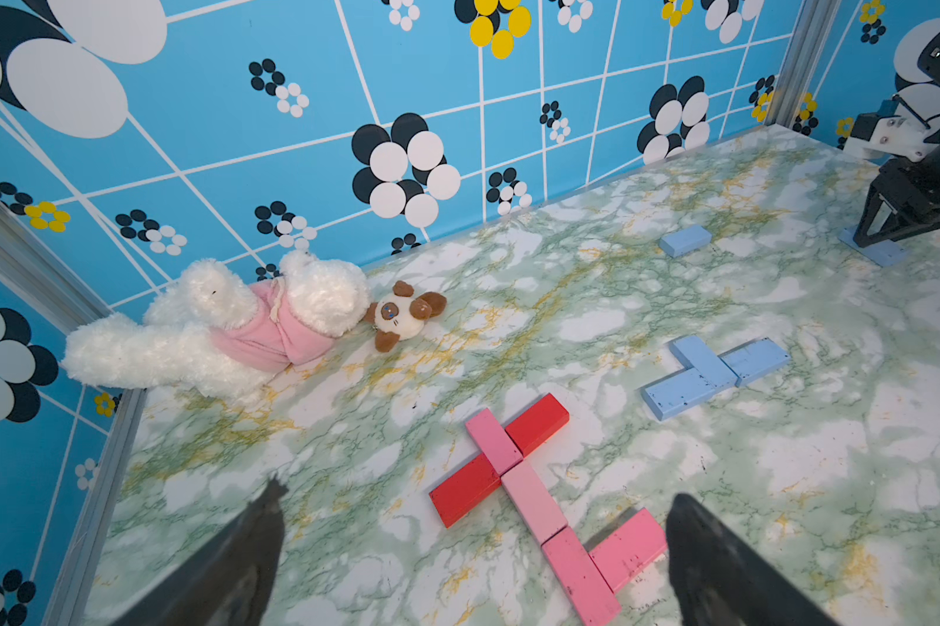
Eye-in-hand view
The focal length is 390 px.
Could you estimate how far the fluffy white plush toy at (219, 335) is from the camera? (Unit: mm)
About 400 mm.

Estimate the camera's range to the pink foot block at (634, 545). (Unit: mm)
About 314 mm.

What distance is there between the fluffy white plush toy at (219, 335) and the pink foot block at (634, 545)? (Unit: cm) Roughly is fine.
About 42 cm.

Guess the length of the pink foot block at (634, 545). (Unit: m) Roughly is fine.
About 0.06 m.

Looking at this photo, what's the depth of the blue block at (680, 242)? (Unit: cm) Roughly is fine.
About 54 cm.

